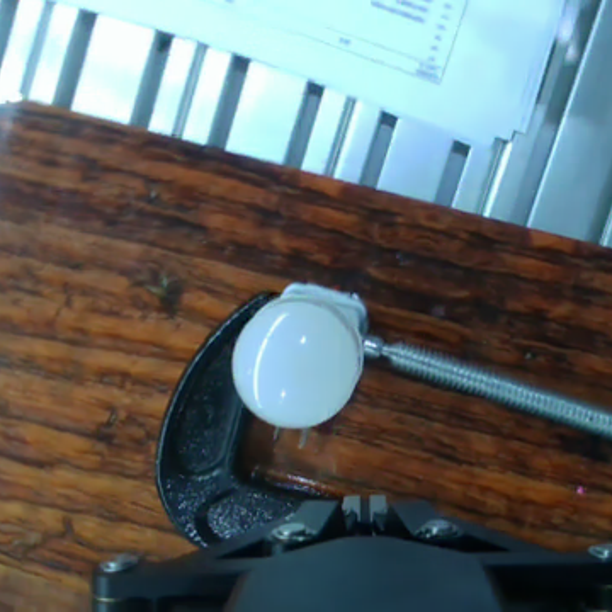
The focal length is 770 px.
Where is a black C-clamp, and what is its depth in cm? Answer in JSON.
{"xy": [198, 468], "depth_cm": 38.7}
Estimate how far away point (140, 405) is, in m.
0.398
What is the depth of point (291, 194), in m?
0.389
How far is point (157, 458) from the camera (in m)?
0.387
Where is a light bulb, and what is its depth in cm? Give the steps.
Position in the image: (291, 361)
Edges: (234, 350), (362, 362)
Apparent span = sqrt((362 - 234)^2 + (362 - 350)^2) = 129 px
Physical span ≈ 4.8 cm
Depth = focal length * physical span / apparent span = 770 * 4.8 / 129 = 28.7 cm
